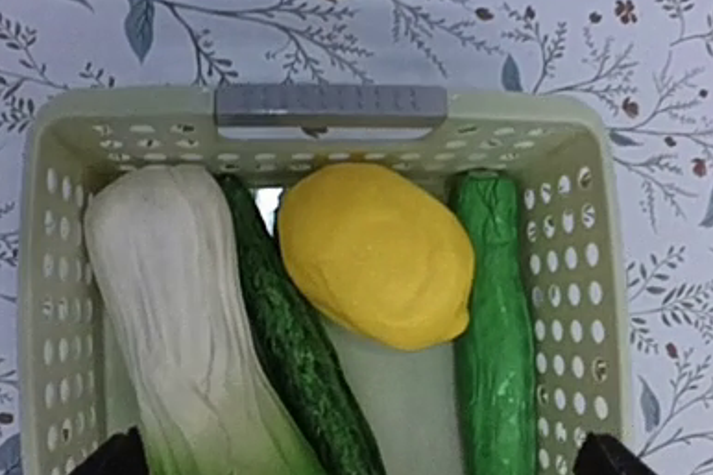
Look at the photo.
To drag the cucumber seen at column 495, row 350 away from the yellow fruit seen at column 375, row 252, should I pull it leftward in the picture?
Answer:
no
Viewed upside down, would the cucumber seen at column 495, row 350 look lower in the photo than the yellow fruit seen at column 375, row 252?
Answer:
no
With x counting up from the image's left edge, would assigning the yellow fruit seen at column 375, row 252's x to the cucumber seen at column 495, row 350 by mistake give an x that is too large or too small?
Answer:
too small
